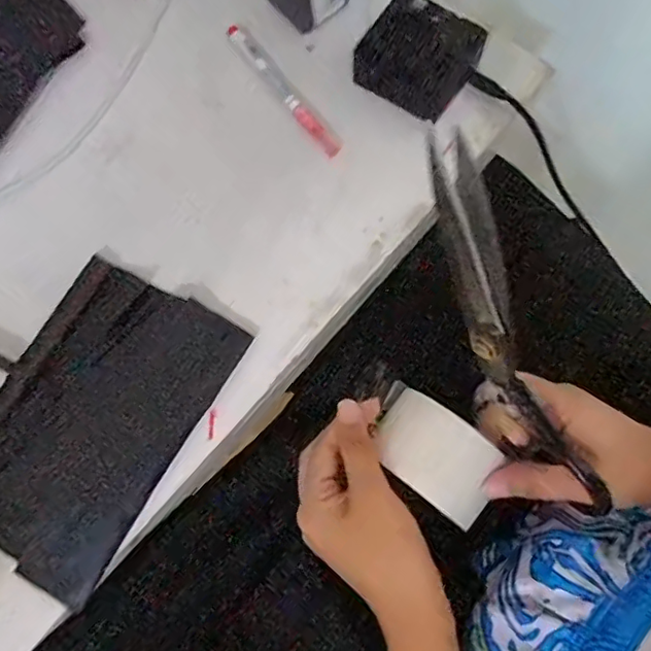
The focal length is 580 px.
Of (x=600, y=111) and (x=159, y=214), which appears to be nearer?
(x=159, y=214)

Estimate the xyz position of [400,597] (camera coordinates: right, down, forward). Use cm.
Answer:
(3.8, 14.0, 30.1)

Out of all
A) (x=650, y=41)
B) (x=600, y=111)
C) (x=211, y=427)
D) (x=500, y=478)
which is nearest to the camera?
(x=500, y=478)

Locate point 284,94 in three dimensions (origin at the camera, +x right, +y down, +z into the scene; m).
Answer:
(-0.031, -0.177, 0.447)

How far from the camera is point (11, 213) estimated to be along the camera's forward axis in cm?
42.7

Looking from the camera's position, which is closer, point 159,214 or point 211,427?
point 211,427

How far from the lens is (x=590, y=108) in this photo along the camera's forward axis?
26.10 inches

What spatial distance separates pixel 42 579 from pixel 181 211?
26.1cm

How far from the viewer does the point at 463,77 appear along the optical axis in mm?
434

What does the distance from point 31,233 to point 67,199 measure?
3.6 centimetres

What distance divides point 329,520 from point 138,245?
0.240m

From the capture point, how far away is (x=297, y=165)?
0.438 meters

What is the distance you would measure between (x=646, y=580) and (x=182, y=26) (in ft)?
1.642

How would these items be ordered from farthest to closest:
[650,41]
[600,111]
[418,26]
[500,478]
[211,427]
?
[600,111], [650,41], [418,26], [211,427], [500,478]

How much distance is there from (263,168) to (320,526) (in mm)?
263

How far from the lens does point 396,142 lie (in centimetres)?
43.6

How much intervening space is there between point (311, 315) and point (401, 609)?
0.191m

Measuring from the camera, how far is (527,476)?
12.80 inches

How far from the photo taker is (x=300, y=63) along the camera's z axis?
460 millimetres

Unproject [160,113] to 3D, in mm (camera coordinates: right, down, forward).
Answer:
(-128, -164, 452)

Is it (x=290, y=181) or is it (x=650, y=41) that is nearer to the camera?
(x=290, y=181)

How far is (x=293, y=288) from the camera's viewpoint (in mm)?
413

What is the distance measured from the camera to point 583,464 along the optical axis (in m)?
0.309
